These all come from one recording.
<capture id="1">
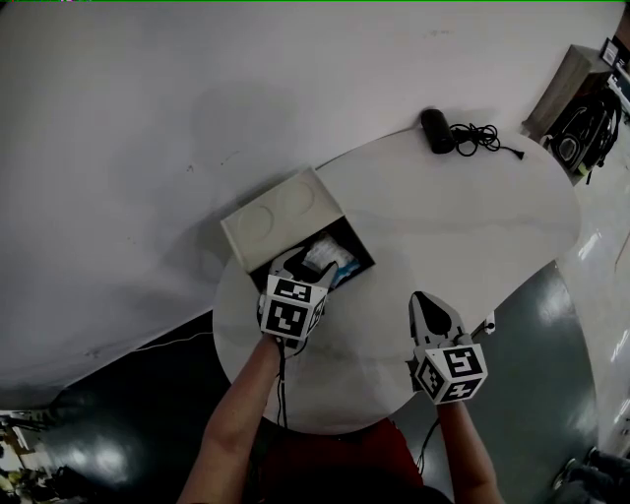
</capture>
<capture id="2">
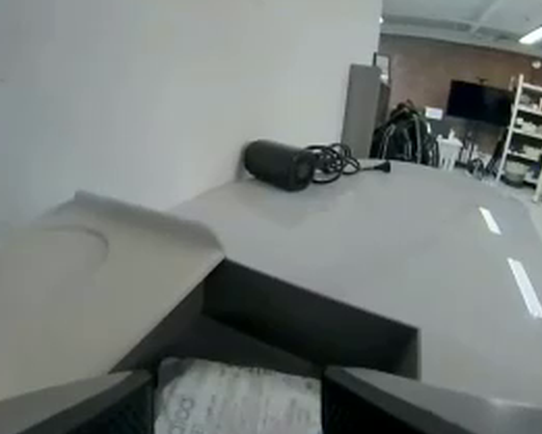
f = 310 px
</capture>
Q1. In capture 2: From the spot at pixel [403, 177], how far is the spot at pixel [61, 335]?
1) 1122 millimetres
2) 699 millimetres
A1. 2

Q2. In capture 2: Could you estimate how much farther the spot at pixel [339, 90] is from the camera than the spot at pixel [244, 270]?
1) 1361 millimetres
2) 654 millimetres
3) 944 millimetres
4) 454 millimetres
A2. 3

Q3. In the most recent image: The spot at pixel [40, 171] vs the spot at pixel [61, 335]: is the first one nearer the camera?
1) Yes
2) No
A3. 2

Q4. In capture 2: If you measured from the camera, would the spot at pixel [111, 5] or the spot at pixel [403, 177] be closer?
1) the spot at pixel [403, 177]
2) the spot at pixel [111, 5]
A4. 2

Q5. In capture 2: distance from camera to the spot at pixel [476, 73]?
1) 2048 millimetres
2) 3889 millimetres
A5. 2

